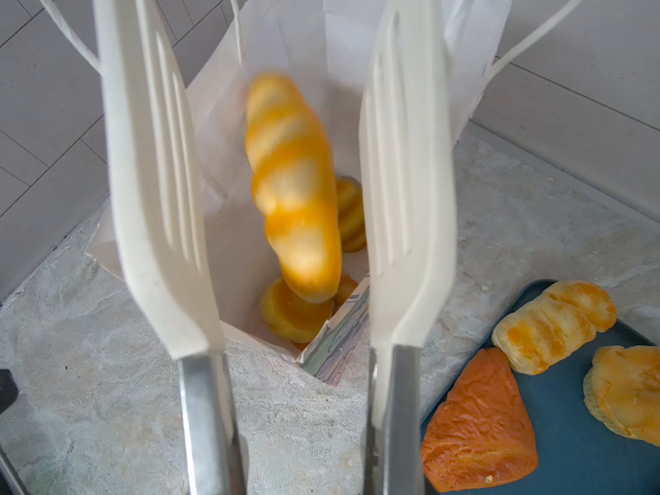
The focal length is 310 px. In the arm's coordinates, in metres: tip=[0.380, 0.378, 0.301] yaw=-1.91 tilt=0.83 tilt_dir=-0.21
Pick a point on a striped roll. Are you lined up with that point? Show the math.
Striped roll: pixel (295, 190)
Spot straight below the gripper: (336, 425)
Offset right in the image: about -0.007 m
Offset up in the image: about 0.114 m
Image right, in the arm's axes = (cos(yaw), sin(yaw)) = (cos(-1.91), sin(-1.91)) = (-0.333, -0.943)
Image up, in the arm's axes = (-sin(yaw), cos(yaw)) = (0.943, -0.333)
Move = offset right * image right + offset up * image up = -0.007 * (-0.333, -0.943) + 0.114 * (0.943, -0.333) = (0.110, -0.031) m
Goal = tip + move = (0.380, 0.378) + (0.110, -0.031) = (0.490, 0.347) m
Length of the move = sqrt(0.110^2 + (-0.031)^2) = 0.114 m
Lined up (within 0.02 m)? 0.114 >= 0.02, so no
